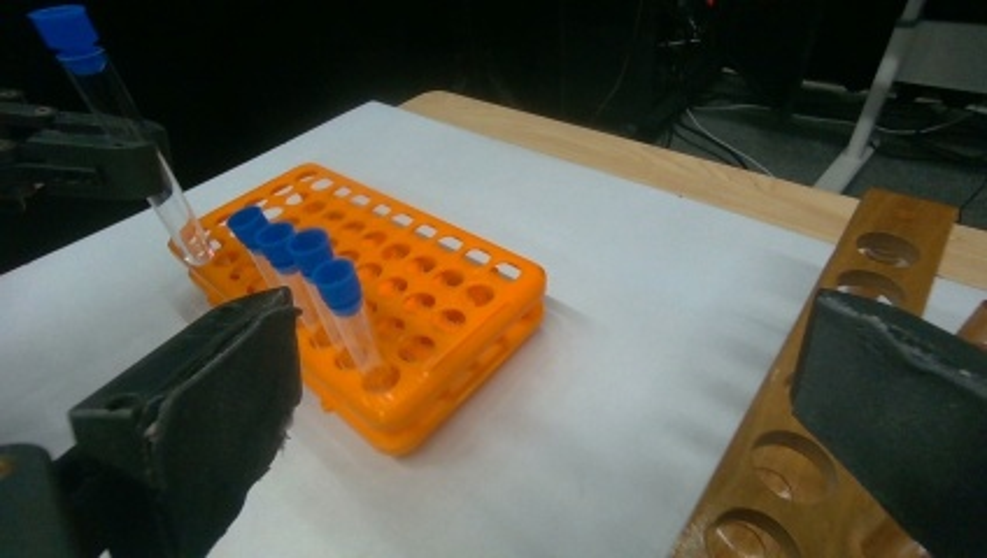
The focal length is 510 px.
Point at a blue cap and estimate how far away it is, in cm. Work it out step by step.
Location: (64, 24)
Endpoints: (51, 48), (93, 29)
Span in the image = √((93 − 51)² + (48 − 29)²) = 46 px
Physical span ≈ 1.5 cm
Distance from the camera = focal length × physical span / span in the image = 510 × 1.5 / 46 = 16.6 cm
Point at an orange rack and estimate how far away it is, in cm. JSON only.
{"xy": [455, 291], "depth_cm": 27.3}
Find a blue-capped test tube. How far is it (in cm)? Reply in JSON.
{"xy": [338, 282], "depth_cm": 18.3}
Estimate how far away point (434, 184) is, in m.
0.45
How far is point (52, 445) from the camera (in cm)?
28.5
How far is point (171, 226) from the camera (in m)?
0.22
